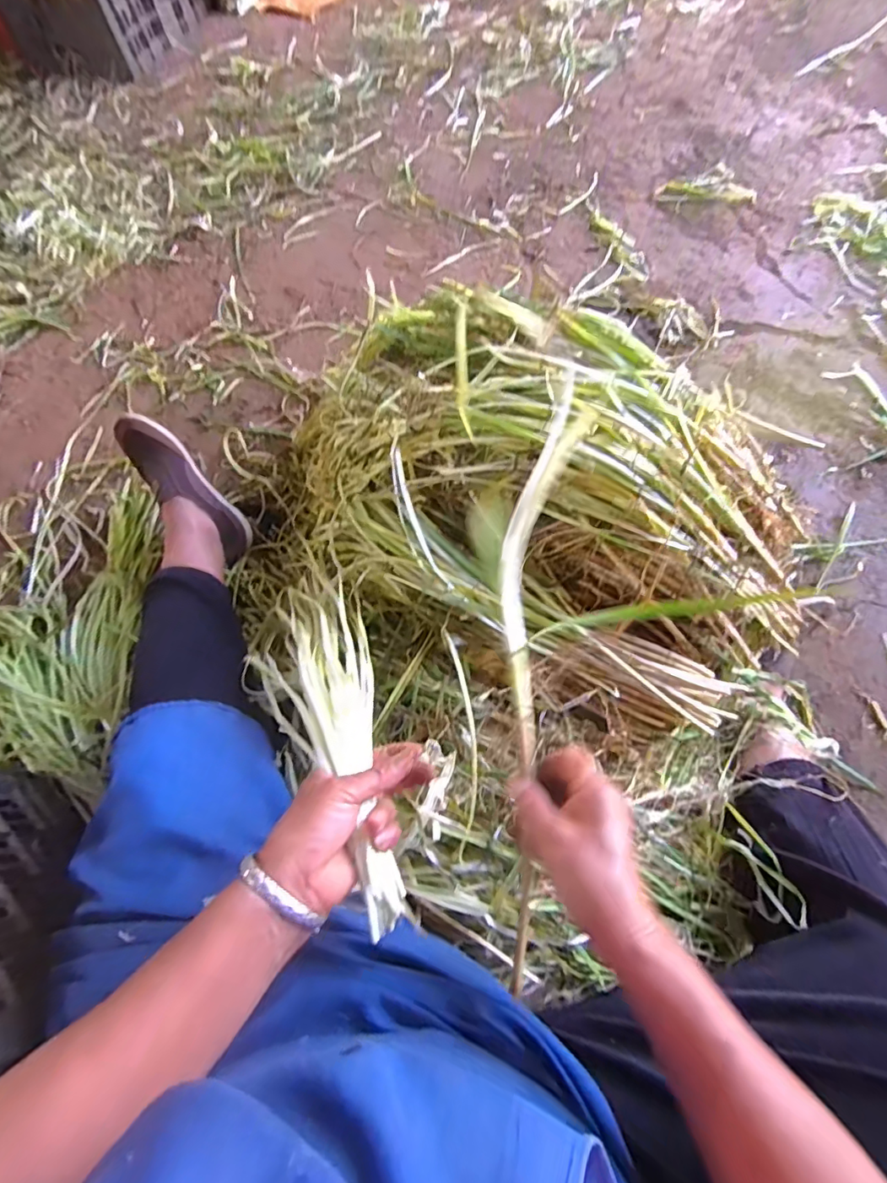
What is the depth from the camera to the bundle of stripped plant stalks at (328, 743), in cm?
49.4
